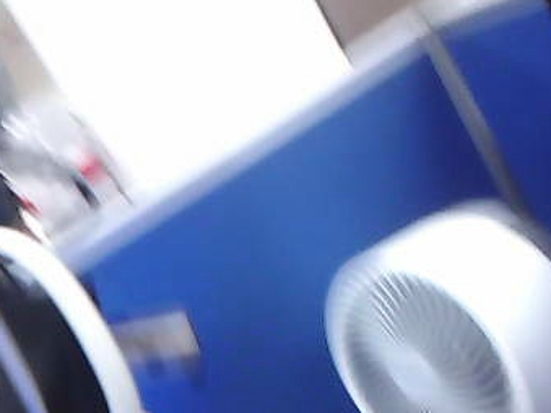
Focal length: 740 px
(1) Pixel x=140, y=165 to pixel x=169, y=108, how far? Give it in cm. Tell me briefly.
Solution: My estimate is 18 cm.
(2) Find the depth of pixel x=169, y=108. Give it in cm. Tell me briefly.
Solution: It's roughly 202 cm from the lens.
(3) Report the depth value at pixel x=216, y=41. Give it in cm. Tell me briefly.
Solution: It's 204 cm away.
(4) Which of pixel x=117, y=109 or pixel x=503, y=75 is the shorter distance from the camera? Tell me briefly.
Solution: Pixel x=503, y=75, I think.
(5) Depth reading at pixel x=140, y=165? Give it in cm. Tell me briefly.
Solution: Close to 200 cm.
